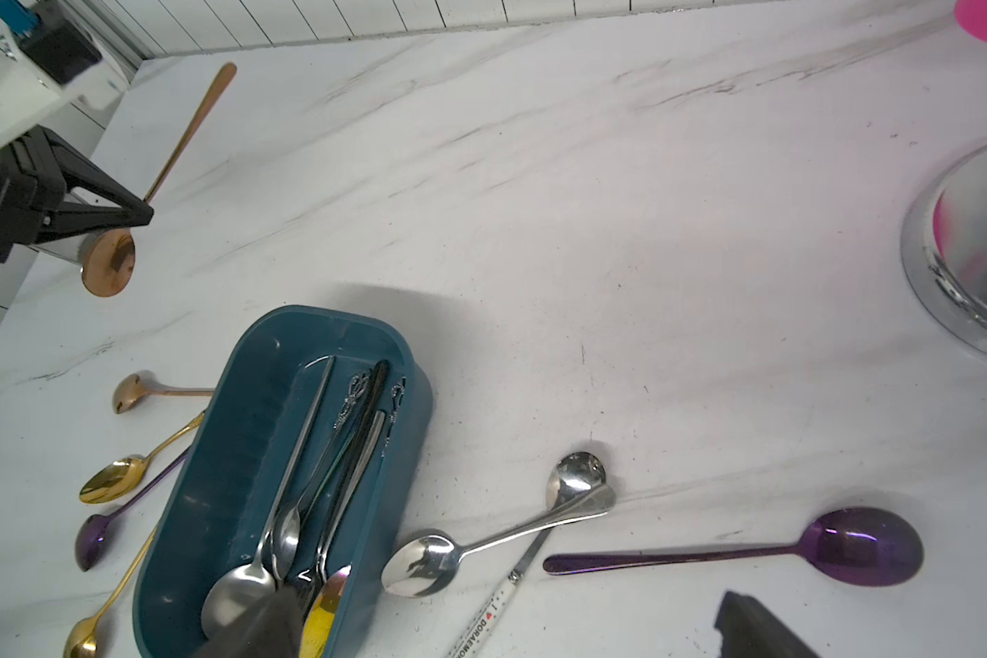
Q1. Tell me how much farther the gripper must advance to line up with the purple spoon at (858, 544). I need it in inches. Number only.
A1. 4.8

Q2. In which lateral direction, left or right, does the purple spoon at (858, 544) sit relative to the gripper?
A2. right

